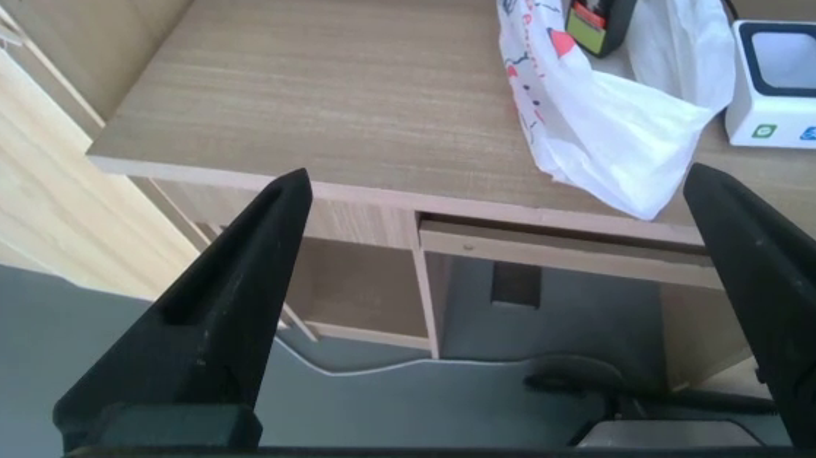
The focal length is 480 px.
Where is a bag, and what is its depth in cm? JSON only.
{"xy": [612, 127], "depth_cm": 35.7}
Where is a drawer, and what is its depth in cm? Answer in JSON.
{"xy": [371, 225], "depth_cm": 52.8}
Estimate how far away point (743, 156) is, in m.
0.467
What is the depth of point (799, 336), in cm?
8.7
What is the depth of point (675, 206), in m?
0.434
